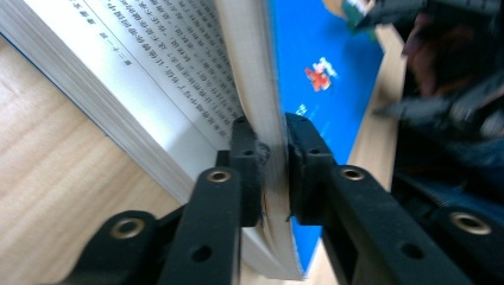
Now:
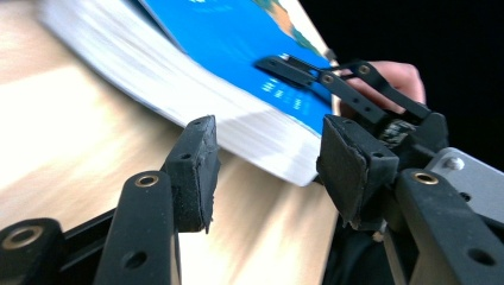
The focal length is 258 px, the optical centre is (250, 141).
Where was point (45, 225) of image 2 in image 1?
on the gripper
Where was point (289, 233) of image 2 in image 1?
hidden
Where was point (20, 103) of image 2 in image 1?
out of view
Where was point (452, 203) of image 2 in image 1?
on the gripper
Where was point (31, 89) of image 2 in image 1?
out of view
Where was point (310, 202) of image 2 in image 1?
hidden
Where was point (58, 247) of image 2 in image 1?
on the gripper
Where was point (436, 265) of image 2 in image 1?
on the gripper
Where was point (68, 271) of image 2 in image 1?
on the gripper
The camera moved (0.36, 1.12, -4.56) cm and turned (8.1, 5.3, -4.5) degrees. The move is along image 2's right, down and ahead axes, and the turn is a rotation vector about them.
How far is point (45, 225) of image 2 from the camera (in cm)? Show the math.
Same point in image 1: it moves with the camera, so can't triangulate
Depth by eye: about 5.9 cm
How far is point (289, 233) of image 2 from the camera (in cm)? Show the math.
Same point in image 1: hidden, so can't triangulate
Depth by eye: about 22.4 cm
